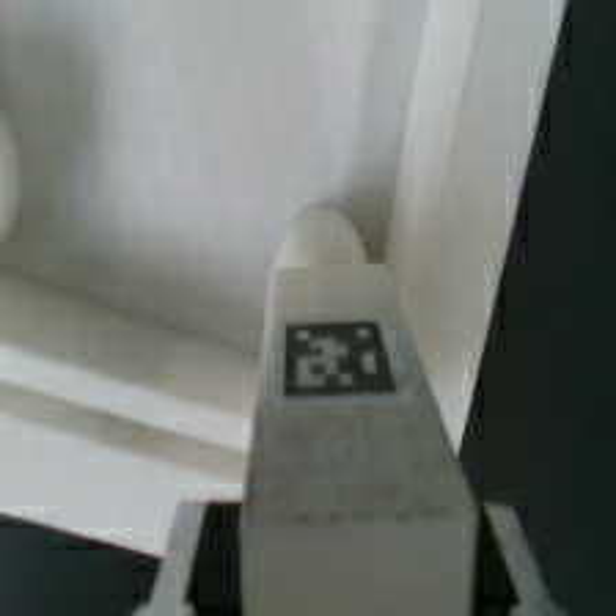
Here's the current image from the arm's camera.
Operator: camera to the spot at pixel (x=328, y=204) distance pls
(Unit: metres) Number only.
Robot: 0.141
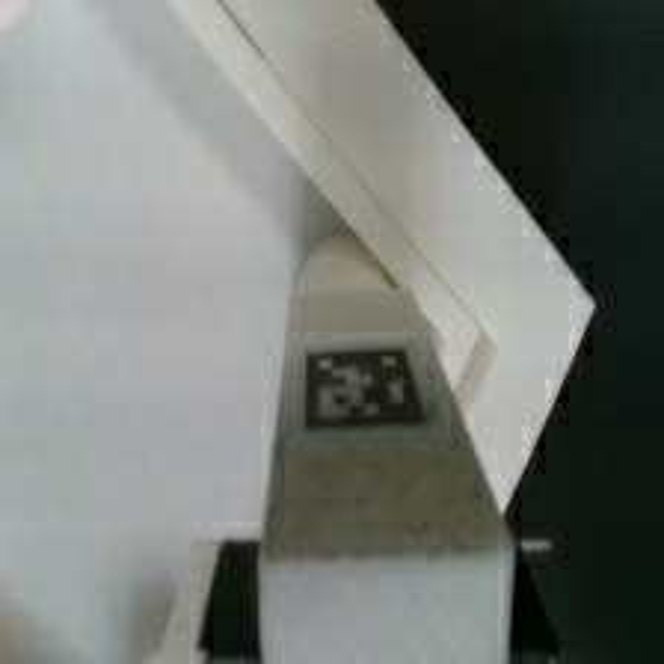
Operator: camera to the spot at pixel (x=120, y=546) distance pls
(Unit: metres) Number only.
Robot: 0.152
